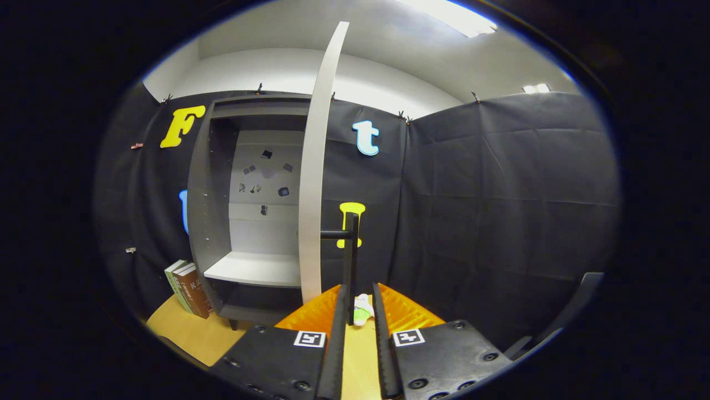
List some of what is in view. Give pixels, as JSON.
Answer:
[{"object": "cabinet", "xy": [216, 222]}, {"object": "table", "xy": [194, 333]}, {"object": "open door", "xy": [316, 183]}]

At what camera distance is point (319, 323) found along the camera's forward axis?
0.083m
